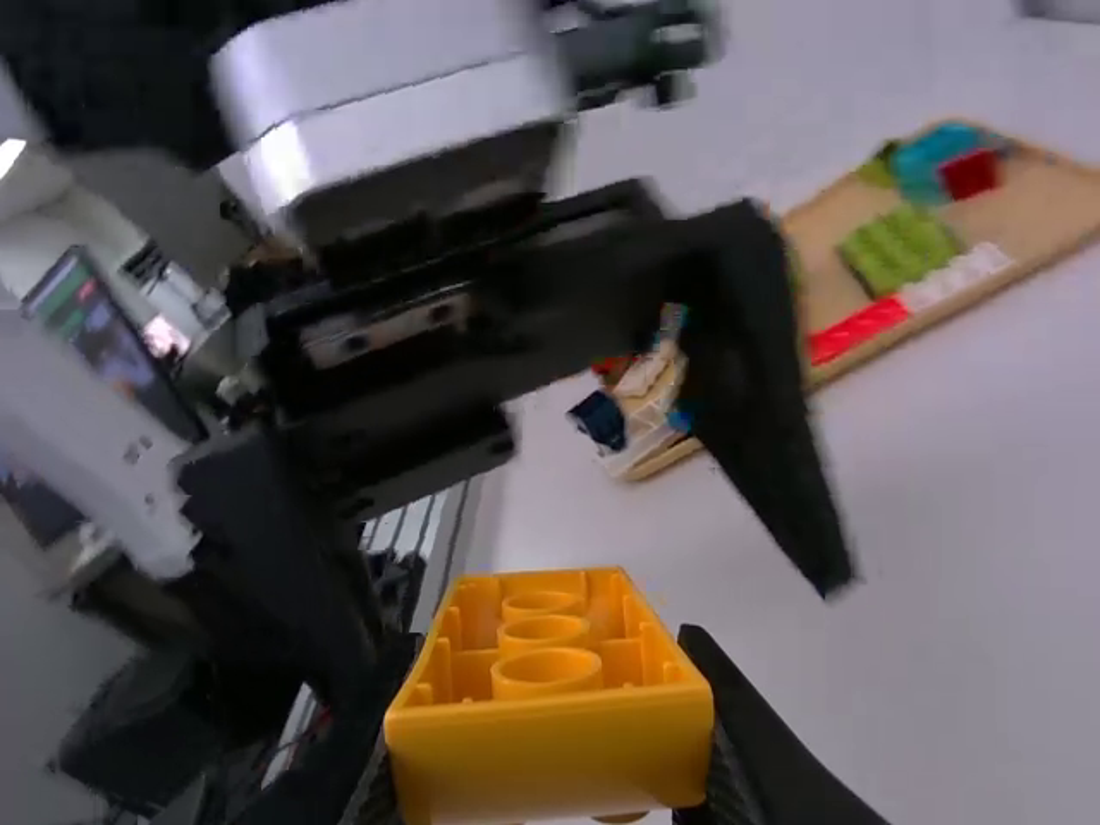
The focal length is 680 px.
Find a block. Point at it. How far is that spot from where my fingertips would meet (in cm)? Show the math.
Where the fingertips would meet: at (557, 667), depth ≈ 9.5 cm
Block: at (547, 690), depth ≈ 7.2 cm
Forward = object depth - fingertip depth = 7.2 - 9.5 = -2.3 cm
Right of the fingertips ≈ -0.1 cm
Down from the fingertips ≈ -0.6 cm
Distance = √(forward² + right² + down²) = √((-2.3)² + (-0.1)² + (-0.6)²) = 2.4 cm
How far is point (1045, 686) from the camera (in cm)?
25.5
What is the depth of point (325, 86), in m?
0.09
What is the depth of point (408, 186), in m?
0.10
